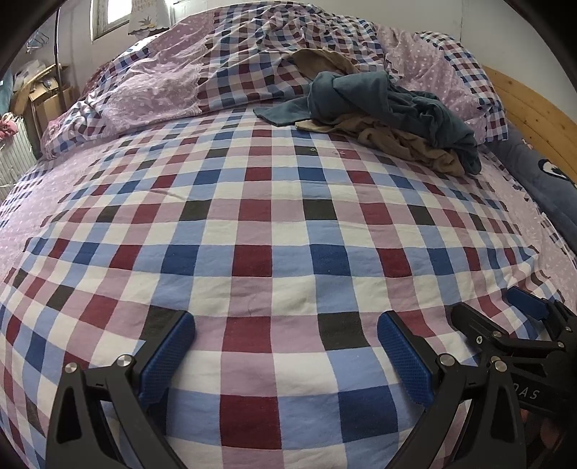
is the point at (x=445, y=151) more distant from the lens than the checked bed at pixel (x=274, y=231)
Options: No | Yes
Yes
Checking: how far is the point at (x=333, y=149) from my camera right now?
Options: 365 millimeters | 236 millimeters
236 millimeters
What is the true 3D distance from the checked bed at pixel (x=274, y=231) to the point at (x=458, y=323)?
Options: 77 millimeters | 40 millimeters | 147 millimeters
147 millimeters
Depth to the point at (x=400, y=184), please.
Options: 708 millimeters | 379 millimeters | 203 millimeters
203 millimeters
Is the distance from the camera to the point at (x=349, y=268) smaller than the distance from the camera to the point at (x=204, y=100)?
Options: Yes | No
Yes
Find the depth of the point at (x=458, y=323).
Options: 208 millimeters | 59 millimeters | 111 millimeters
111 millimeters
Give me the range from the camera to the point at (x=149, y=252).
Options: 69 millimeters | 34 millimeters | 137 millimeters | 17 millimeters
137 millimeters
